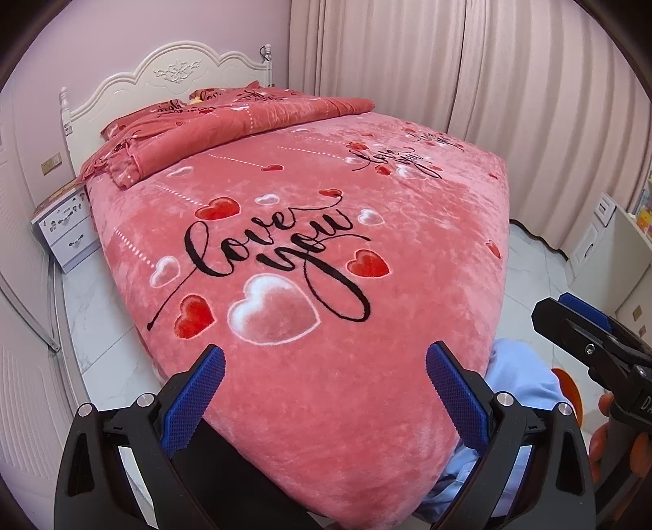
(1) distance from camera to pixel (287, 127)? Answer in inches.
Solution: 39.5 in
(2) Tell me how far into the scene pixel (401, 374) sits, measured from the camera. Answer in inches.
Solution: 9.1 in
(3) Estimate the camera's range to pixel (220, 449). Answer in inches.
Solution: 7.2 in
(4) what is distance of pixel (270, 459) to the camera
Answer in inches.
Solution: 7.0 in
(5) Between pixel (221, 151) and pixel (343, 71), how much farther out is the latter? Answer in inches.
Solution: 33.8 in
